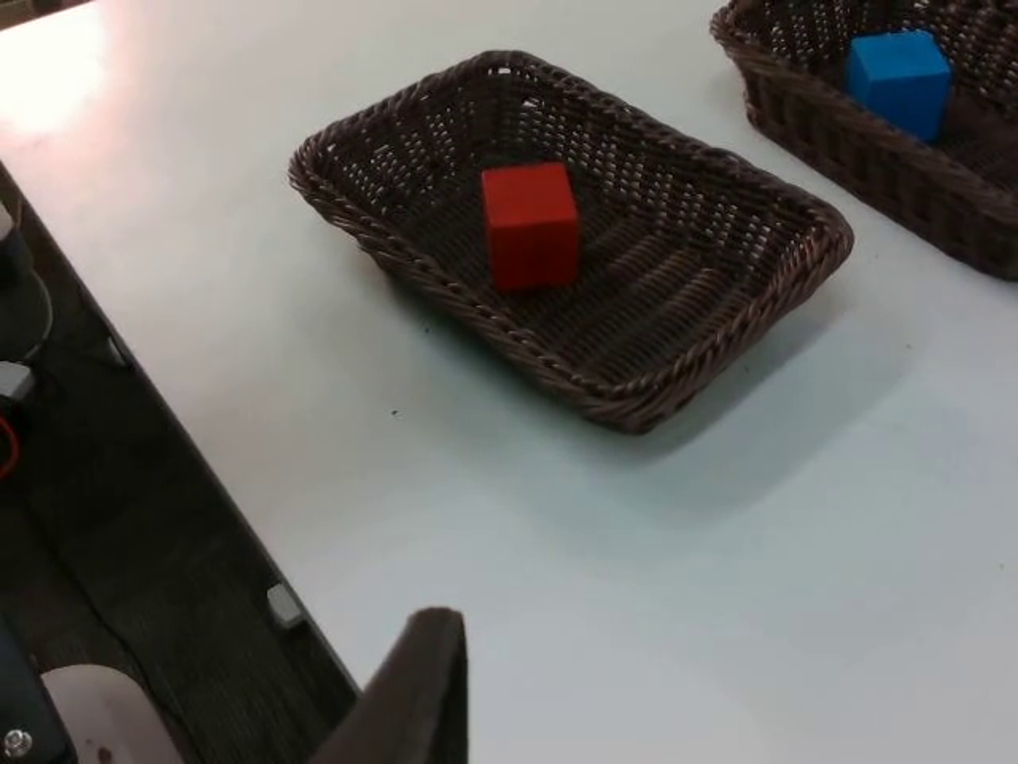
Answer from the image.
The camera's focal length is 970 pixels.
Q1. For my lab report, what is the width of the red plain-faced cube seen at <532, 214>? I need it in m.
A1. 0.049 meters

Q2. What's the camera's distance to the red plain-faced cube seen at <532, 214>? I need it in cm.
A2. 53.0 centimeters

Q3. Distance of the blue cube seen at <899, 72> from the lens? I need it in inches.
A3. 23.6 inches

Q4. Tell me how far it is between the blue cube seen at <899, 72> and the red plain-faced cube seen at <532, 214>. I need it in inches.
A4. 10.1 inches

